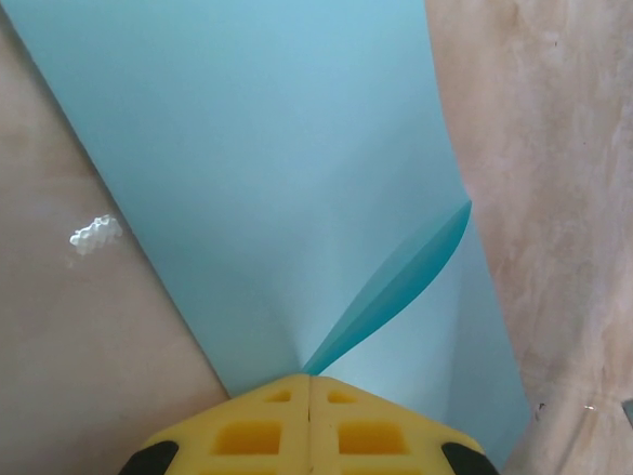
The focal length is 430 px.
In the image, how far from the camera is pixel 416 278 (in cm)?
12.0

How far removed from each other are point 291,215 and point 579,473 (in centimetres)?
21.1

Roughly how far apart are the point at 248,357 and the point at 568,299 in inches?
6.53

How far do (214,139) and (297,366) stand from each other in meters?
0.051

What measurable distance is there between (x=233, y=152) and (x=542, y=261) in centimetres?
14.4

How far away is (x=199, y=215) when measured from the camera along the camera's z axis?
0.256 feet

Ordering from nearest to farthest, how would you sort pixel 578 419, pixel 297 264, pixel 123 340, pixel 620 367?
pixel 123 340, pixel 297 264, pixel 578 419, pixel 620 367

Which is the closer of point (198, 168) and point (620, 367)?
point (198, 168)

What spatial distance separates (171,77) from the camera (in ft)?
0.243

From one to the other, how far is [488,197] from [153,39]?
0.380 feet

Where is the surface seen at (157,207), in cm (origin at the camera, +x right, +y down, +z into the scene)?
(-2.8, -0.5, 7.3)

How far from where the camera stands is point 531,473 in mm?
172

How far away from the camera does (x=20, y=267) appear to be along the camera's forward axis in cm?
6.1

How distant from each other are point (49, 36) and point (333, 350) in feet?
0.266

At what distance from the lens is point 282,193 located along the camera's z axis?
0.091 m

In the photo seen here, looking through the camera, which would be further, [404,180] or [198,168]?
[404,180]

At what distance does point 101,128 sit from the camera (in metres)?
0.068

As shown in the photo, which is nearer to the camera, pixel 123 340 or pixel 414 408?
pixel 123 340

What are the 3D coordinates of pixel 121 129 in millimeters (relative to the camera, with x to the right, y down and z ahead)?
(-32, -18, 69)

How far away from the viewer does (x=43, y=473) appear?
6.3 cm

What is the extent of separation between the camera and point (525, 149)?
0.163 m

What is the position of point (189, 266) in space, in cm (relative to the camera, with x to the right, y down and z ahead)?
(-2.3, 0.5, 7.7)

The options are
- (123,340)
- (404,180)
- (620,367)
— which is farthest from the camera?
(620,367)
